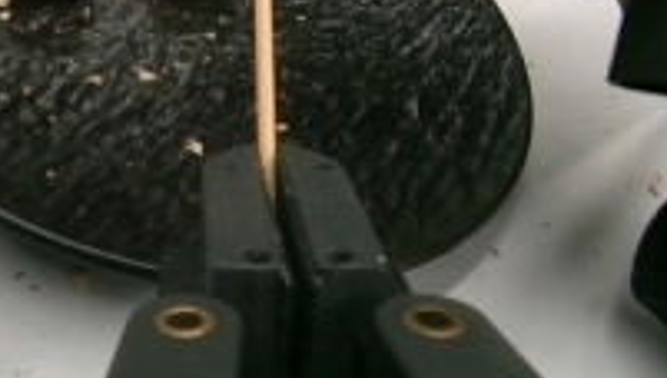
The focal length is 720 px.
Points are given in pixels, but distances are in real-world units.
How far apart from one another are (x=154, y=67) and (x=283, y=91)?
3.8 centimetres

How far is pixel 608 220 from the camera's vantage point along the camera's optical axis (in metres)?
0.24

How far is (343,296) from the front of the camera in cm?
7.8

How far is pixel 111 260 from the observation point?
138 mm

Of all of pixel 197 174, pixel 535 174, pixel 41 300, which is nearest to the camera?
pixel 41 300

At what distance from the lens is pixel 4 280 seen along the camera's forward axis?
150mm

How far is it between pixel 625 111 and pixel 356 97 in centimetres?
12.0

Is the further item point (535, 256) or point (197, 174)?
point (535, 256)

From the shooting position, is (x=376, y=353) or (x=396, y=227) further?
(x=396, y=227)

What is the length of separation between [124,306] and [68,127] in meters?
0.05

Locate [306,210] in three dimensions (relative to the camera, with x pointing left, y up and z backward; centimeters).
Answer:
(0.4, -0.3, -8.9)

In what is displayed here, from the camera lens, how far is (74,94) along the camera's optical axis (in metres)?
0.18

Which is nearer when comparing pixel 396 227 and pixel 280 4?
pixel 396 227

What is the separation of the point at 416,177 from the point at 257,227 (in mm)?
114

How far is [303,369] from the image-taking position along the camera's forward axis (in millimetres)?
81

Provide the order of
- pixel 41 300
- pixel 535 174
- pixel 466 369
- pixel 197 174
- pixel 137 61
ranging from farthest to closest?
pixel 535 174 > pixel 137 61 > pixel 197 174 > pixel 41 300 > pixel 466 369

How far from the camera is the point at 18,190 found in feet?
0.47

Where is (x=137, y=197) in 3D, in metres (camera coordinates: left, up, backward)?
(0.045, -0.002, -0.159)

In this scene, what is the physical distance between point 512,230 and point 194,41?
0.11 meters

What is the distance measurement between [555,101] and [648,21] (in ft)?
0.39

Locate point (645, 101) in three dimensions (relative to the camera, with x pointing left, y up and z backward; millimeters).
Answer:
(-114, 34, -297)

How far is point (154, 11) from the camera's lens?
0.21m

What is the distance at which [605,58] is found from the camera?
307mm
